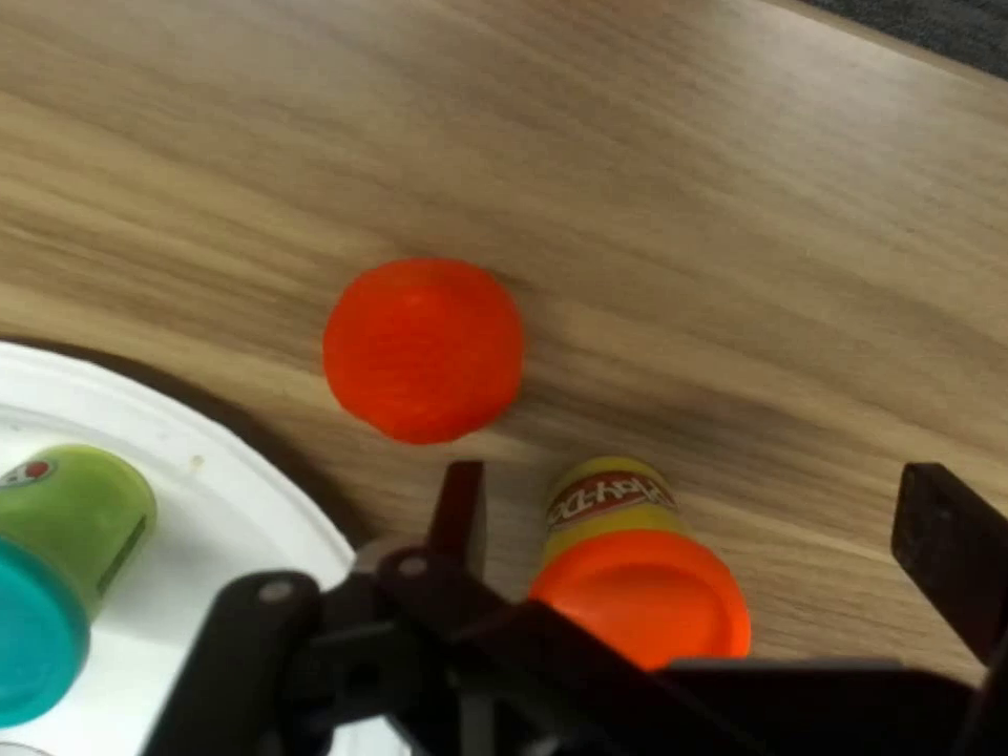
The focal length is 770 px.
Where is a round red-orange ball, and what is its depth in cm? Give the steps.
Position in the image: (424, 350)
Edge pixels: (322, 351), (524, 351)
Span in the image = 524 - 322 = 202 px
Physical span ≈ 4.4 cm
Distance = focal length · physical span / span in the image = 770 · 4.4 / 202 = 16.8 cm
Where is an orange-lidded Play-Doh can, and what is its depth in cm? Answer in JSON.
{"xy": [645, 599], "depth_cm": 16.6}
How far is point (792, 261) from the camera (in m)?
0.198
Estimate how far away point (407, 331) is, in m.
0.155
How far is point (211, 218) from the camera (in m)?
0.189
